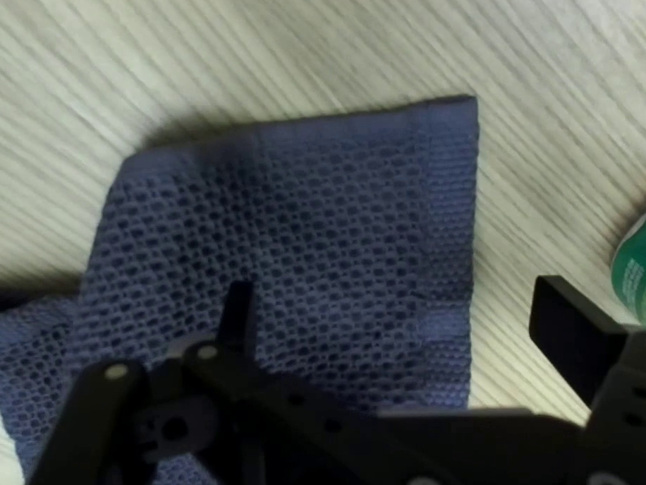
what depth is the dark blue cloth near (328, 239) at Approximately 18.2 cm.
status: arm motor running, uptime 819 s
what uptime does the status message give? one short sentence the uptime is 819 s.
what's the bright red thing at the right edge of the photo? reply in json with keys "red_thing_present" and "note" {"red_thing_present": false, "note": "the thing at the right edge is green, not red"}
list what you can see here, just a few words blue cloth, black gripper, part of a green object, light streaky surface
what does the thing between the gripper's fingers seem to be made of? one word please fabric
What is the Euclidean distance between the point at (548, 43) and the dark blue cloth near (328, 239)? Close to 9.2 cm.
